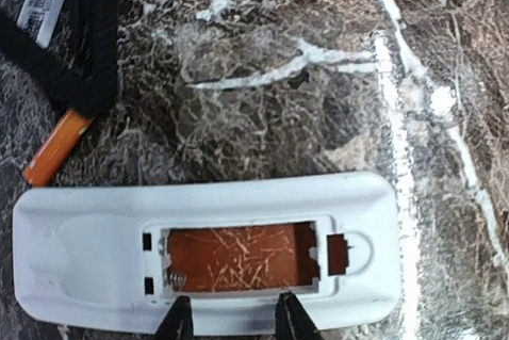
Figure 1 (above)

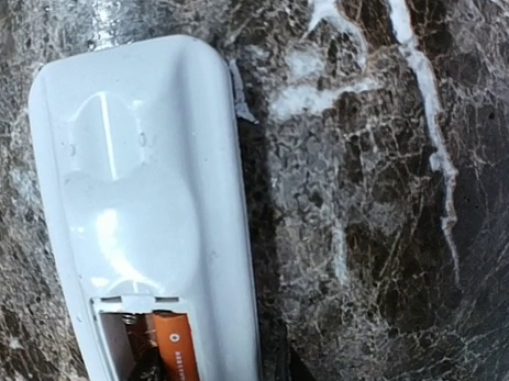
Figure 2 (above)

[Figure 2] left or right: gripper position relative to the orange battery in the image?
right
